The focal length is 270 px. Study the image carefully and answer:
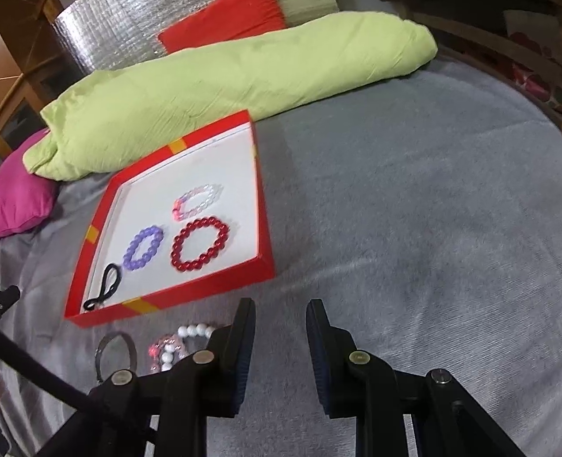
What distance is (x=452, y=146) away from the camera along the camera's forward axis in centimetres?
24.1

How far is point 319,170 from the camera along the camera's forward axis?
28.0 cm

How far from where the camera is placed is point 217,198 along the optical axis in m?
0.294

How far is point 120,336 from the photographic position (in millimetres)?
227

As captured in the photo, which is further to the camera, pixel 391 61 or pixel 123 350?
pixel 391 61

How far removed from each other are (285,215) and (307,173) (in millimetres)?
59

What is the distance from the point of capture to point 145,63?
44.3cm

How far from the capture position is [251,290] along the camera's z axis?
0.212 m

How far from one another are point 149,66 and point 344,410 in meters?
0.534

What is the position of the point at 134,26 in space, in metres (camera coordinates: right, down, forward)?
(-0.531, -0.742, 0.677)

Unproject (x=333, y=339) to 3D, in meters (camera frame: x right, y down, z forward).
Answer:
(0.019, 0.039, 0.090)

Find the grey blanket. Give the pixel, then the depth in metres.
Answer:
[427,211], 0.205 metres

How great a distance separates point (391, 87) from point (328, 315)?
1.155ft

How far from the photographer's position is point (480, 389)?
11.3 cm

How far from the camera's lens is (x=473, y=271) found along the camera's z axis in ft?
0.522

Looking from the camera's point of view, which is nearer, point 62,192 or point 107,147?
point 107,147

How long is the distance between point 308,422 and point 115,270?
0.902 feet

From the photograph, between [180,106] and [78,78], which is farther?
[78,78]
